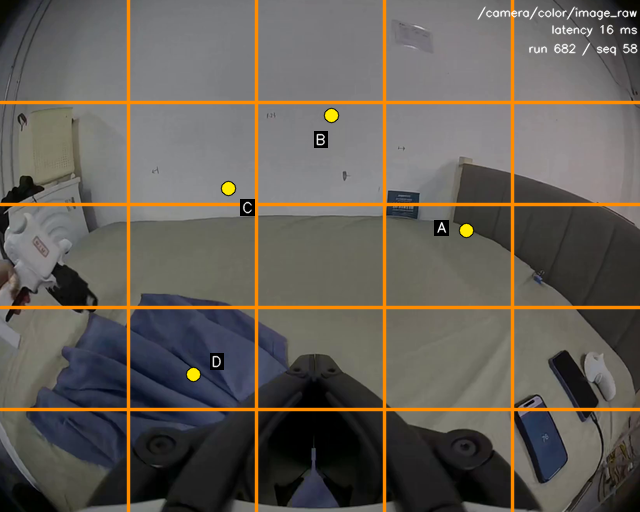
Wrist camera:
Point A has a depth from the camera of 813 mm.
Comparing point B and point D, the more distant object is point B.
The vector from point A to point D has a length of 1019 mm.
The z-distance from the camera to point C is 973 mm.
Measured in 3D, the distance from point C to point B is 590 mm.
